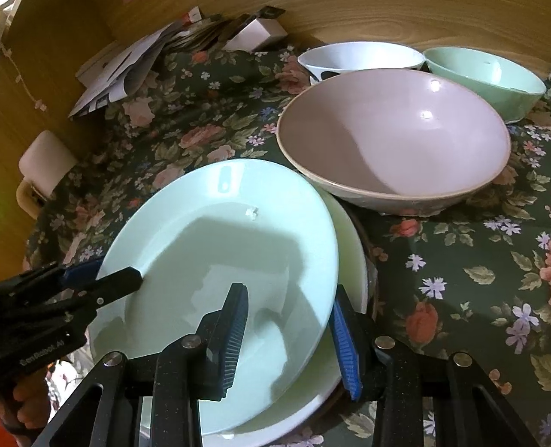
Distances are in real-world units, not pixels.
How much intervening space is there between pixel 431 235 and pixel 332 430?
0.128 meters

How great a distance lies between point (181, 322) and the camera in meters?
0.140

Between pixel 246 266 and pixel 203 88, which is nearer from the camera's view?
pixel 246 266

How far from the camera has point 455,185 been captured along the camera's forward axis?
0.147 meters

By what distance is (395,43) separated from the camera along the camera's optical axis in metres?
0.277

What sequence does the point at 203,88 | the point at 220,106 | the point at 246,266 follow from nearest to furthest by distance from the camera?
the point at 246,266
the point at 203,88
the point at 220,106

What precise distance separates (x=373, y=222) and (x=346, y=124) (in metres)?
0.093

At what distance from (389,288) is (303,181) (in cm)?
7.7

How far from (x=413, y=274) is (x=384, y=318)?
31 mm

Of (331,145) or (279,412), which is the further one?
(331,145)

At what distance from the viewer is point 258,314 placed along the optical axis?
13.4cm

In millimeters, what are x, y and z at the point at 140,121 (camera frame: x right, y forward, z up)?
(-205, 345, 155)

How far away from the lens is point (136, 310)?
0.508 feet

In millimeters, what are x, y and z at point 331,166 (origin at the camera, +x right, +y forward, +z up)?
(40, 184, 41)

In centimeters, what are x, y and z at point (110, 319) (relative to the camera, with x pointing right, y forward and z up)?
(-11.6, 15.1, -6.7)

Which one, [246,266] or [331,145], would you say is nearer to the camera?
[246,266]

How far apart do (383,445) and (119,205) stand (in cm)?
34.1

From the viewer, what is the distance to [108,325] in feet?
0.482

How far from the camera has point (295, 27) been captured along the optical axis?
31.1 cm

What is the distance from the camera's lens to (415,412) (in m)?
0.045

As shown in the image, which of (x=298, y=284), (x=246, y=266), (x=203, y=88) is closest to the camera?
(x=298, y=284)

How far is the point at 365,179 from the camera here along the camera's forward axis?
7.30 inches

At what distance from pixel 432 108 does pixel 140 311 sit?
0.874 ft
